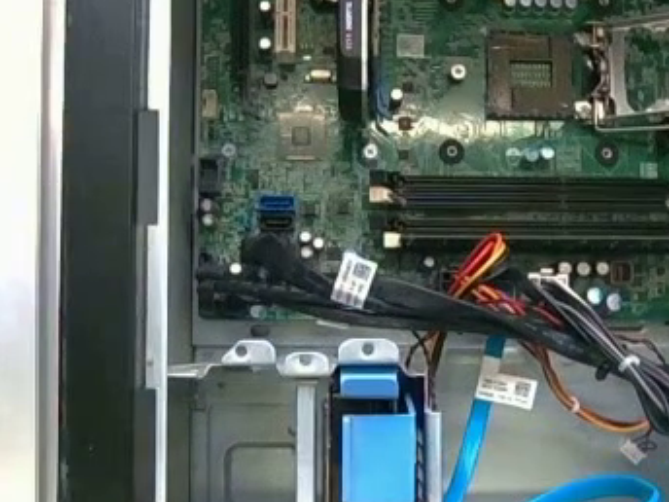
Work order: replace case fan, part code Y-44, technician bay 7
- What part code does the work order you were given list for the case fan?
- The work order lists part code Y-44.
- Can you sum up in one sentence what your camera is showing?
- It shows the inside of an open desktop computer case, with a green motherboard, bundled cables and a blue plastic part at the bottom.
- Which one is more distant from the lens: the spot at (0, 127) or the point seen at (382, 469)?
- the spot at (0, 127)
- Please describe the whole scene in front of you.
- I'm looking into an open metal computer case with a green circuit board filling the upper part. Black memory slots and an open processor socket sit towards the right, and a thick bundle of black cables with some red, orange and yellow wires runs across the lower part of the board. Below it are metal brackets, a bright blue plastic part and flat blue cables, while the case's edge runs down the left side.
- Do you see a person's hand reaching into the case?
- No, there's no hand in view.
